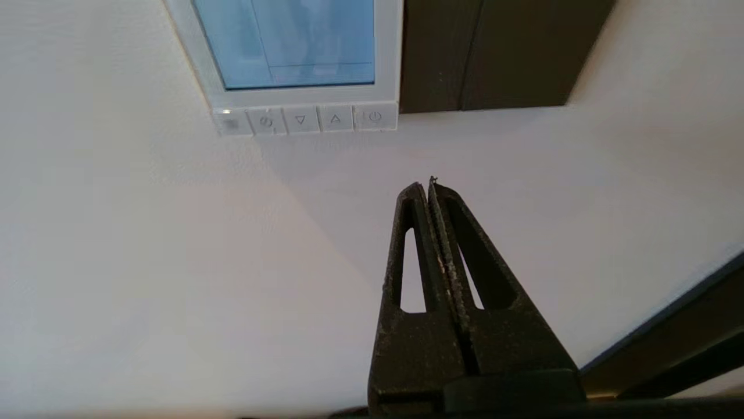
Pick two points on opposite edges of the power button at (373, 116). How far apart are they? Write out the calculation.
Physical size ≈ 1.9 cm
Opposite edges: (354, 116), (397, 116)
Size in pixels = 397 − 354 = 43 px
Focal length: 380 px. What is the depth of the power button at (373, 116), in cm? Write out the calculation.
Distance = focal length × physical size / size in pixels = 380 × 1.9 / 43 = 16.8 cm
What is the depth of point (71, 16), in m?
0.15
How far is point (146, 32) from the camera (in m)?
0.15
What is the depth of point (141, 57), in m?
0.16
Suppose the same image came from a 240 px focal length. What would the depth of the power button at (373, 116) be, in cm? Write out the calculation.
Distance = focal length × physical size / size in pixels = 240 × 1.9 / 43 = 10.6 cm
